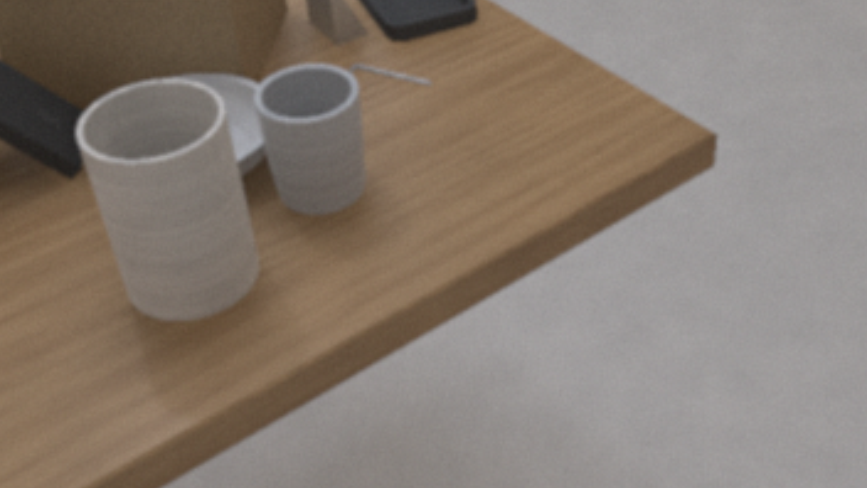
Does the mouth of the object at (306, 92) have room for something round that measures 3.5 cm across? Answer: Yes
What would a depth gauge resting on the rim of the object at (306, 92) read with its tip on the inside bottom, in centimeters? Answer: 6.8 cm
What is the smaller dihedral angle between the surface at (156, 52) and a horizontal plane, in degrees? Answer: 90 deg
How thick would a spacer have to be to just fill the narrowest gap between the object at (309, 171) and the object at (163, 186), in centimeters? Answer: 3.4 cm
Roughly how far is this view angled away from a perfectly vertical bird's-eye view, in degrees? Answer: 49 deg
